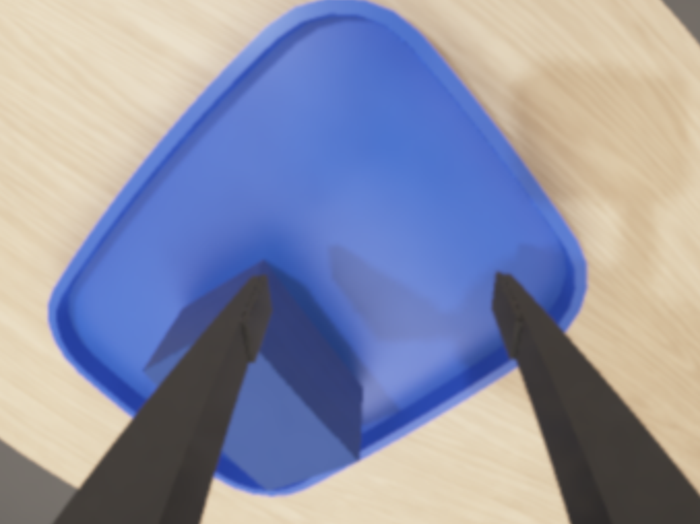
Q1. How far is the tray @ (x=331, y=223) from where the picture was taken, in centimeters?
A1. 18.0

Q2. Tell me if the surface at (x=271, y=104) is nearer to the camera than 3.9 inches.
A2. No

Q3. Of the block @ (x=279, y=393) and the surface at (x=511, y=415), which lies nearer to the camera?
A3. block @ (x=279, y=393)

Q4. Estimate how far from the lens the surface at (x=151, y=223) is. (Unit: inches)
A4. 7.3

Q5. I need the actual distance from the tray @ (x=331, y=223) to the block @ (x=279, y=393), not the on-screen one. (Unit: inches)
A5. 2.6

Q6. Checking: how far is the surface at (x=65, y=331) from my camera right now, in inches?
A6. 8.1

